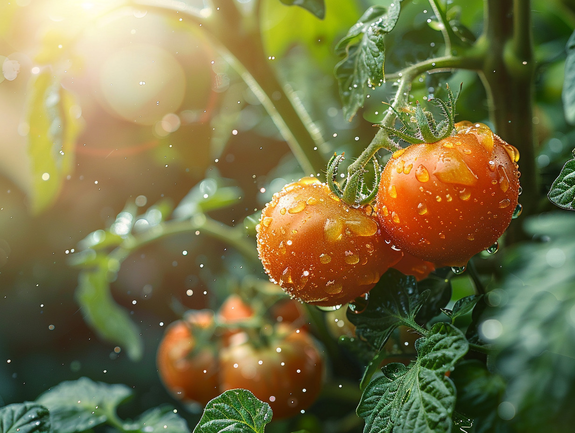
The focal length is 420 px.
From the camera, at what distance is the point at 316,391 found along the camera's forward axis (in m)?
0.45

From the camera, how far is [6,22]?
47cm

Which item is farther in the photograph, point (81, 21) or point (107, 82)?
point (107, 82)

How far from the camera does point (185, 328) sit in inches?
23.5

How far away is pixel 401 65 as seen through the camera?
1.16 feet

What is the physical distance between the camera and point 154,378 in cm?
65

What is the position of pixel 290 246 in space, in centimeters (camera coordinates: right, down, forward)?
(0, 2, 24)

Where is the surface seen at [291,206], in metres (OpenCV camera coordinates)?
(0.00, -0.01, 0.25)

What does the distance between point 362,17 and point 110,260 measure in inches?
16.8

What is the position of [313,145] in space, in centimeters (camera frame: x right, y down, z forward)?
(2, -6, 37)

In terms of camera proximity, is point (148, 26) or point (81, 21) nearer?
point (81, 21)

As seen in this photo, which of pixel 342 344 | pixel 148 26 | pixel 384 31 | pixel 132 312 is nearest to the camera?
pixel 384 31

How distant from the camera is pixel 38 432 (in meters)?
0.31

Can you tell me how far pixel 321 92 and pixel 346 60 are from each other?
0.99ft

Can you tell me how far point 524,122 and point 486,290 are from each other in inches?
4.6

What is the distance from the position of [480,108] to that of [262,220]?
0.25 m

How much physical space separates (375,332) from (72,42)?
0.39 meters

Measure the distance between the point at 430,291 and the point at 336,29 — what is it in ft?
1.21

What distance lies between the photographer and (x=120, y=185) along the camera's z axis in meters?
0.62

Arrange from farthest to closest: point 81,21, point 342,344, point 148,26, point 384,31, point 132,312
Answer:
1. point 132,312
2. point 148,26
3. point 81,21
4. point 342,344
5. point 384,31

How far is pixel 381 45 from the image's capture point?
0.24 m

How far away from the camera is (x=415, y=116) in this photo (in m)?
0.24

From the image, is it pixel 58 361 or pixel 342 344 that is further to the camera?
pixel 58 361
